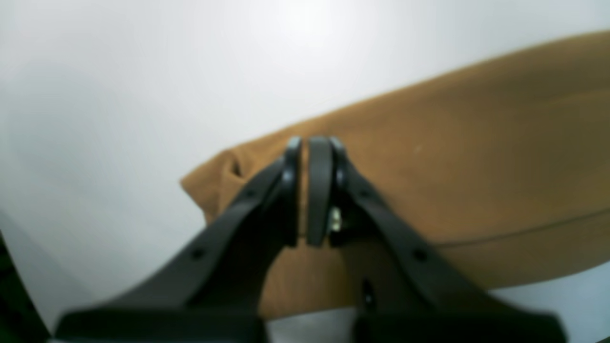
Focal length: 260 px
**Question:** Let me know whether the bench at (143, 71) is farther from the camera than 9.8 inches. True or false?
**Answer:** false

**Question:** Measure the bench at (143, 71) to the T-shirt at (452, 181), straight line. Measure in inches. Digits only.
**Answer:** 9.0

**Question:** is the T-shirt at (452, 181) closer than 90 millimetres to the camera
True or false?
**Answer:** false

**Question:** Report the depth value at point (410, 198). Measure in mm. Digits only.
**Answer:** 156

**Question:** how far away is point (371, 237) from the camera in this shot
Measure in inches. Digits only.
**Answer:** 3.1

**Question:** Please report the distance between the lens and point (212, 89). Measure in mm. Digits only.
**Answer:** 181

